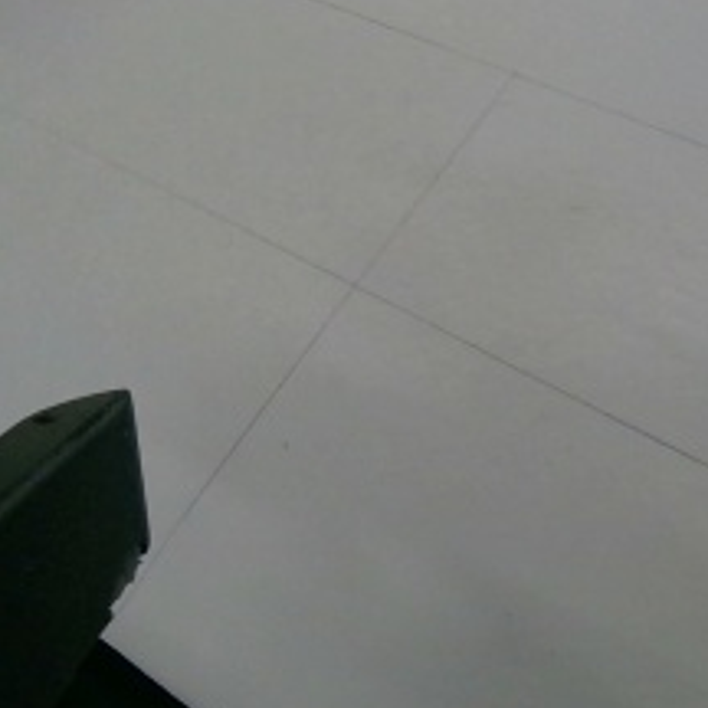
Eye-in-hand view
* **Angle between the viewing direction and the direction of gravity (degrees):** 28 degrees
